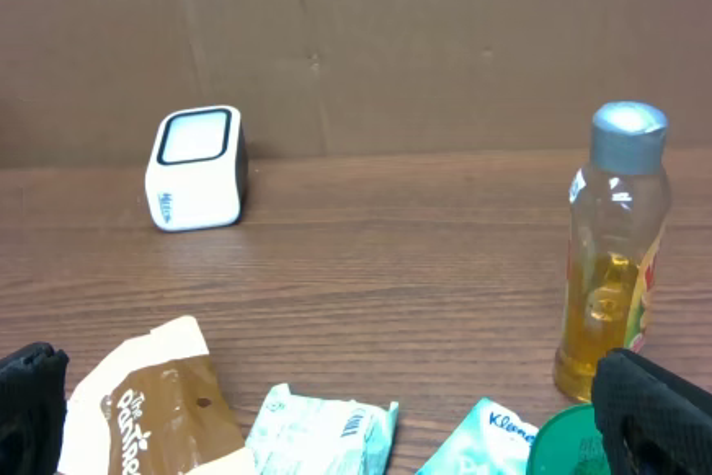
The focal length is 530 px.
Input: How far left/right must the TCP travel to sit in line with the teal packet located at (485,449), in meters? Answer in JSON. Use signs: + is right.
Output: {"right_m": 0.067}
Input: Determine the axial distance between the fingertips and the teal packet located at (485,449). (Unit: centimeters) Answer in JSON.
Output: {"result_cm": 10.0}
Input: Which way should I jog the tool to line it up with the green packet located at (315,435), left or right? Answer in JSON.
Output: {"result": "left"}
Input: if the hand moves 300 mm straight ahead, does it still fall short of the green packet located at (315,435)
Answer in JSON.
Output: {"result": false}
